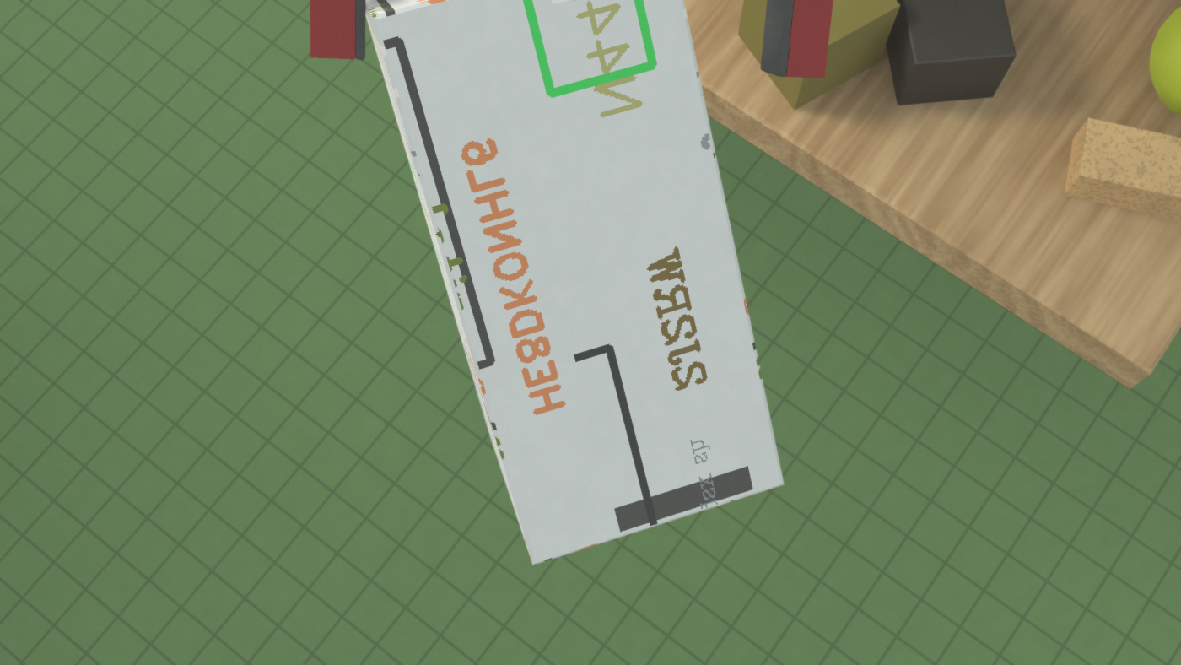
So which is further, the point at 1150,58 or the point at 316,549?
1. the point at 316,549
2. the point at 1150,58
1
Estimate the distance between the camera and the point at 416,214.
1. 149.4 cm
2. 44.0 cm
3. 275.2 cm
4. 81.1 cm
1
Farther one, the point at 1162,433 or the point at 923,29?
1. the point at 1162,433
2. the point at 923,29
1
Would you say the point at 939,8 sits under 100 cm away from the camera?
1. Yes
2. No
1
Find the distance between the point at 551,148 and the camera.
1. 13.4 cm
2. 26.1 cm
3. 6.9 cm
2
Can you measure the point at 923,29 to the point at 551,148?
1. 80.4 cm
2. 299.7 cm
3. 41.6 cm
4. 155.2 cm
3
How far is the point at 1150,58 away from the point at 316,549?
1. 68.8 cm
2. 145.9 cm
3. 100.2 cm
4. 47.2 cm
3
